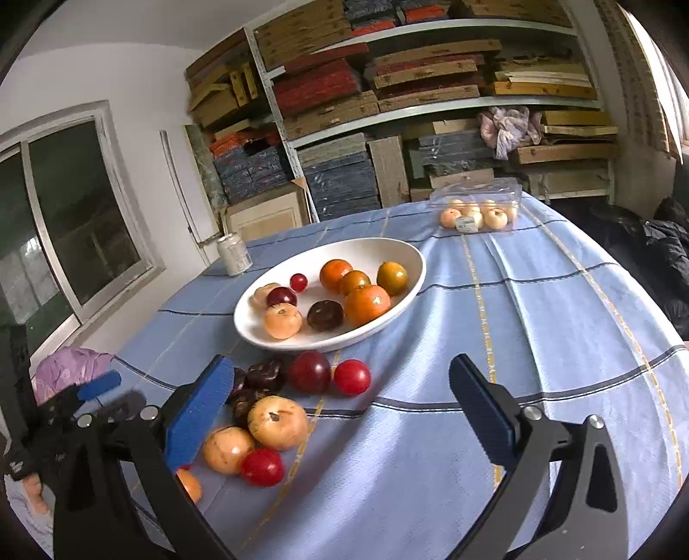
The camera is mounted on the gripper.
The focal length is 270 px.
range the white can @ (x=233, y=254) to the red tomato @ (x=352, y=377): 45.9 cm.
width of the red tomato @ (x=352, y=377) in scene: 3.2 cm.
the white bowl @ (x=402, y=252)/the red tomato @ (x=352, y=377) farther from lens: The white bowl.
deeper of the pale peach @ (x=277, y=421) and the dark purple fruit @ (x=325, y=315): The dark purple fruit.
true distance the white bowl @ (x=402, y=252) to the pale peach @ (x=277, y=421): 28.2 cm.
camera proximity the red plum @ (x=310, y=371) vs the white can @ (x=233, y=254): The red plum.
